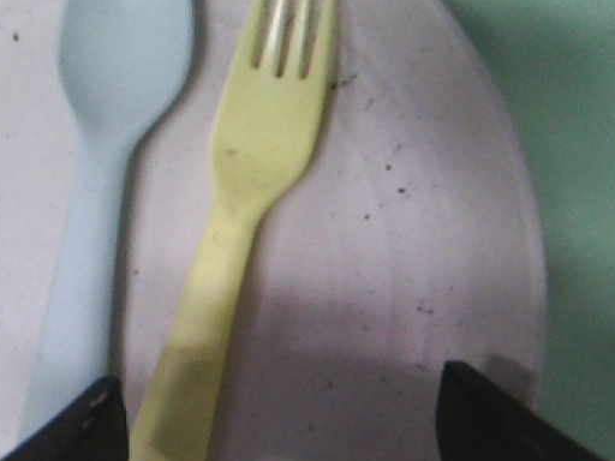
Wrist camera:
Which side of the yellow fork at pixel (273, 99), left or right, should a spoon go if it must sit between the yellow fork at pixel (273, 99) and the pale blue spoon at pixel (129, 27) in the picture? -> left
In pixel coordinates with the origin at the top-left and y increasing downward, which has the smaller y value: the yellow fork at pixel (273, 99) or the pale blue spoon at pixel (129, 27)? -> the pale blue spoon
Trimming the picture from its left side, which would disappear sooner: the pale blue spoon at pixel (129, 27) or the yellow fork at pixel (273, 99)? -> the pale blue spoon
